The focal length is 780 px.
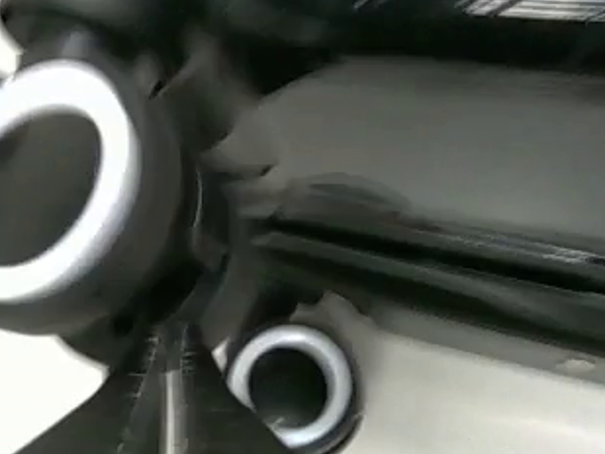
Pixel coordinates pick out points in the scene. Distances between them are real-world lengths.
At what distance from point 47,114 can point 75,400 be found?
0.810 feet

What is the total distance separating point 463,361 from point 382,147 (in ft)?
0.327

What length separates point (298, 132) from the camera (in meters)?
0.356

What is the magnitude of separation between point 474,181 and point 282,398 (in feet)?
0.417

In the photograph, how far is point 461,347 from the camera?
1.131 ft

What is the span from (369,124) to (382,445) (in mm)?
141

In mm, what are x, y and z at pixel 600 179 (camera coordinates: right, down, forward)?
(125, -20, 347)

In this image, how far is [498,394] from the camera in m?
0.335

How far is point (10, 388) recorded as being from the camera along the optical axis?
377mm

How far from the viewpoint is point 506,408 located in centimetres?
33.2

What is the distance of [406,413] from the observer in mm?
337

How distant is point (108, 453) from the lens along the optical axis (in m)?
0.082

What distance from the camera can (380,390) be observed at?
343 mm

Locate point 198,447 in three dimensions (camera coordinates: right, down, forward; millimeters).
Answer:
(-12, 25, 85)

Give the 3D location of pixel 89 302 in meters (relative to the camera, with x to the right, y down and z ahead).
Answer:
(-0.043, 0.015, 0.150)

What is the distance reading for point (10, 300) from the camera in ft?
0.475
